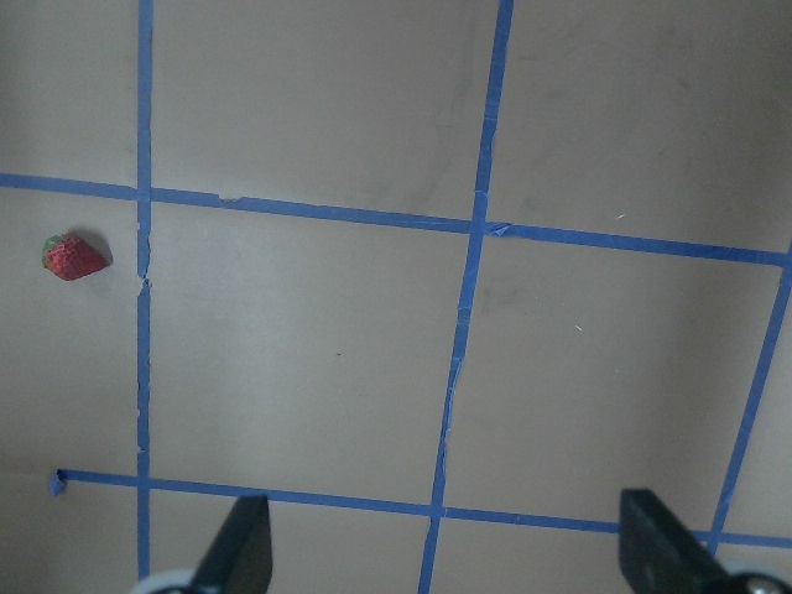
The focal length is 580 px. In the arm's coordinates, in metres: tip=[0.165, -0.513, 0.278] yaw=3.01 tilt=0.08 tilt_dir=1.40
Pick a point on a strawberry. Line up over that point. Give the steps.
Strawberry: pixel (67, 254)
Spot straight below the gripper: (418, 309)
Gap right in the image ~ -0.243 m
Gap up in the image ~ 0.052 m
Image right, in the arm's axes = (cos(yaw), sin(yaw)) = (cos(3.01), sin(3.01)) = (-0.991, 0.131)
Image up, in the arm's axes = (-sin(yaw), cos(yaw)) = (-0.131, -0.991)
Move = gap right * image right + gap up * image up = -0.243 * (-0.991, 0.131) + 0.052 * (-0.131, -0.991) = (0.234, -0.083) m
New position = tip + move = (0.165, -0.513) + (0.234, -0.083) = (0.399, -0.596) m
Distance to move = sqrt(0.234**2 + (-0.083)**2) = 0.248 m
Lined up to begin with (within 0.02 m)? 0.248 >= 0.02, so no
